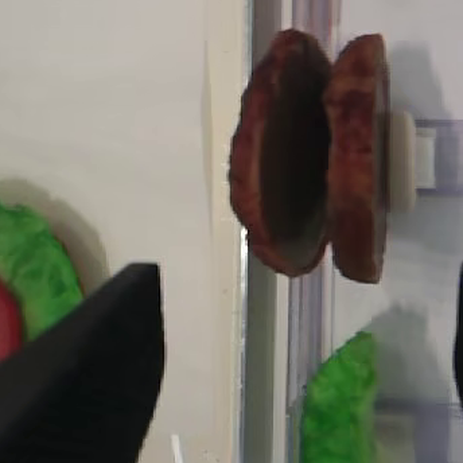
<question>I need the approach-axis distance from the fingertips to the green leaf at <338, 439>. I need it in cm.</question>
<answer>11.4cm.</answer>
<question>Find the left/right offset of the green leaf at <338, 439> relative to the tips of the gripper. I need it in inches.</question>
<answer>Right 0.5in.</answer>
